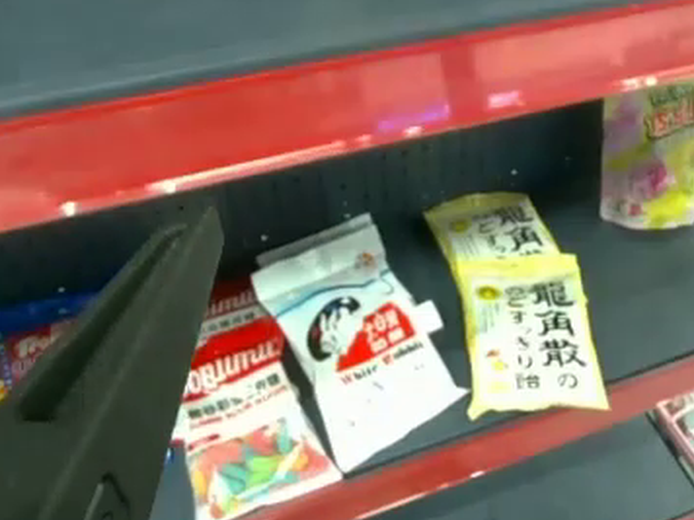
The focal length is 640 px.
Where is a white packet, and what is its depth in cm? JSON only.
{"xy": [332, 293], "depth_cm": 65.3}
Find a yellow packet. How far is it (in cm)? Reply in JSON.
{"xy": [527, 316], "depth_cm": 66.9}
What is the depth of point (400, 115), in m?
0.291
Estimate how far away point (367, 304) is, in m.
0.648
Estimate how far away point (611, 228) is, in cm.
79.2
